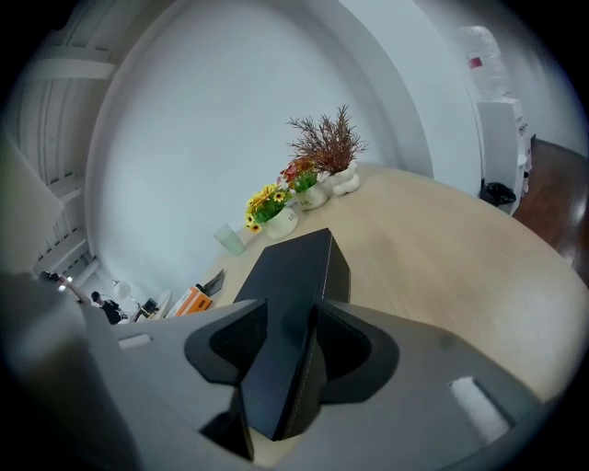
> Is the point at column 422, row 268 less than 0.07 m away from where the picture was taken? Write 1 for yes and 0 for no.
0
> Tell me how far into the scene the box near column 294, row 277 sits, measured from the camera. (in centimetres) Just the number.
13.2
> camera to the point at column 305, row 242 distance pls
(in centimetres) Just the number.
15.8
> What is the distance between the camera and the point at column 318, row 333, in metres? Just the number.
0.087
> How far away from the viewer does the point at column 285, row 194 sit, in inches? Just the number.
16.5
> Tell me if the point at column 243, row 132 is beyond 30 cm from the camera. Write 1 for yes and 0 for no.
1
